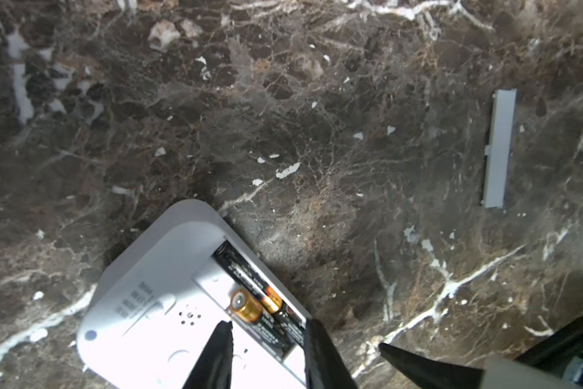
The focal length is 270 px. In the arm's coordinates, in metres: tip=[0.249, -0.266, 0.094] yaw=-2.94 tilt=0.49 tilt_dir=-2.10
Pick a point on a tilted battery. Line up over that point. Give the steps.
Tilted battery: pixel (246, 307)
Going straight down, the gripper lands at: (241, 288)
Error right in the picture: about 0.002 m
Error up in the picture: about -0.007 m
Picture right, in the arm's axes = (cos(yaw), sin(yaw)) = (cos(-2.94), sin(-2.94)) = (-0.980, -0.200)
Picture up, in the arm's axes = (-sin(yaw), cos(yaw)) = (0.200, -0.980)
Move = error right * picture right + error up * picture up = 0.002 * (-0.980, -0.200) + (-0.007) * (0.200, -0.980) = (-0.003, 0.006) m
New position = tip + move = (0.249, -0.266) + (-0.003, 0.006) = (0.246, -0.260) m
Length of the move = sqrt((-0.003)^2 + 0.006^2) = 0.007 m
Already lined up (within 0.02 m)? 0.007 < 0.02, so yes
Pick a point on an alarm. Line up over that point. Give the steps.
Alarm: pixel (137, 320)
Going straight down, the gripper lands at: (241, 288)
Error right in the picture: about -0.044 m
Error up in the picture: about -0.005 m
Picture right, in the arm's axes = (cos(yaw), sin(yaw)) = (cos(-2.94), sin(-2.94)) = (-0.980, -0.200)
Picture up, in the arm's axes = (-sin(yaw), cos(yaw)) = (0.200, -0.980)
Move = error right * picture right + error up * picture up = -0.044 * (-0.980, -0.200) + (-0.005) * (0.200, -0.980) = (0.042, 0.014) m
New position = tip + move = (0.249, -0.266) + (0.042, 0.014) = (0.291, -0.252) m
Length of the move = sqrt(0.042^2 + 0.014^2) = 0.044 m
Already lined up (within 0.02 m)? 0.044 >= 0.02, so no
